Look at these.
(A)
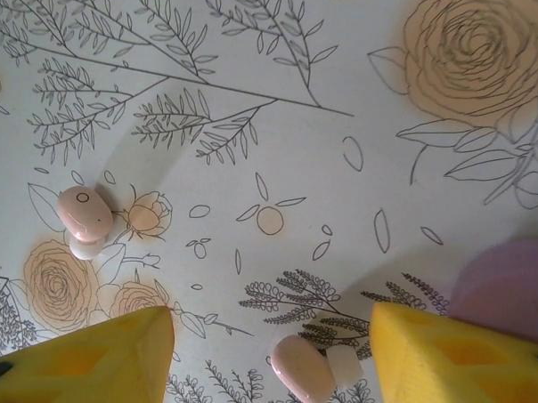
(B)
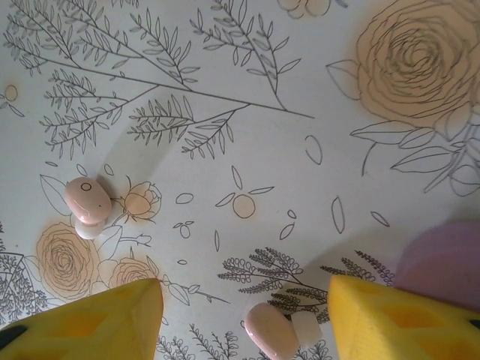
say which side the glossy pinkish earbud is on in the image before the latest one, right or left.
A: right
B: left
B
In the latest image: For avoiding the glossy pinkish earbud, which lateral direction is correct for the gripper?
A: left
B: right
B
